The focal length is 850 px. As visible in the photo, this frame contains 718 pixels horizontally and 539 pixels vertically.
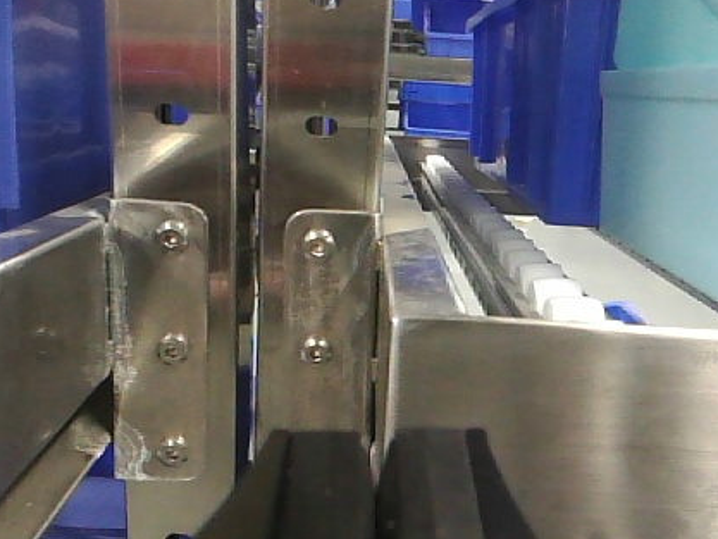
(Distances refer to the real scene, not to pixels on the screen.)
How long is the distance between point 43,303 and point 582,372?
0.179 m

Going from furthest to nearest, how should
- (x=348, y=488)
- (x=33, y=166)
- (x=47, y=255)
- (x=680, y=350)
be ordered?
(x=33, y=166) → (x=47, y=255) → (x=680, y=350) → (x=348, y=488)

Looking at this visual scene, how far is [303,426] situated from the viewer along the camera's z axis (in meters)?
0.341

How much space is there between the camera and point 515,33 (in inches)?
26.18

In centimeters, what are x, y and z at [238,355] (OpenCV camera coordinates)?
(-5.0, 3.5, 35.1)

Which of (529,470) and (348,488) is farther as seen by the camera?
(529,470)

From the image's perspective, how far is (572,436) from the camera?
23.4cm

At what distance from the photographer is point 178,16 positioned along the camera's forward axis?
0.307 metres

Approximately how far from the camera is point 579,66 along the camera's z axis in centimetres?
56.0

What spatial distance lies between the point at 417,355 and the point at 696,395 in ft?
0.247

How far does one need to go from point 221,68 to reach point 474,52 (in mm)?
654

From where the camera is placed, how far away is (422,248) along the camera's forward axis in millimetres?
359

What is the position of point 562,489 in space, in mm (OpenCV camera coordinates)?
(56, 61, 239)

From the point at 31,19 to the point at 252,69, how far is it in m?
0.115

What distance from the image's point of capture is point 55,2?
39.7 cm

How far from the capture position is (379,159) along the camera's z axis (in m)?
0.325

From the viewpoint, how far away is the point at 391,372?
245 mm

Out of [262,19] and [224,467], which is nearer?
[262,19]

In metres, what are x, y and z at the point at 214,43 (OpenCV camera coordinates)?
(-0.052, -0.082, 0.306)

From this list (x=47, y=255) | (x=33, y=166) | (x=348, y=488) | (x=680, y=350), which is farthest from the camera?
(x=33, y=166)

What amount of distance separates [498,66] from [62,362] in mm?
534

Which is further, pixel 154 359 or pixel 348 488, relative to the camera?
pixel 154 359

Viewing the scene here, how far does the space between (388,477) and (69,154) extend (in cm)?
36.1
